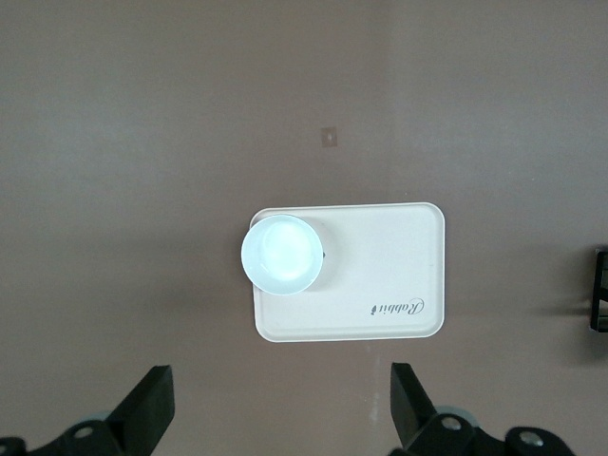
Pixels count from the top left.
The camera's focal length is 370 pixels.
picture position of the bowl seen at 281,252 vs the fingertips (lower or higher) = higher
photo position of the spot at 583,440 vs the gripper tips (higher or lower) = lower
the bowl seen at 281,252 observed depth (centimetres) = 57.2
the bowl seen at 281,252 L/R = left
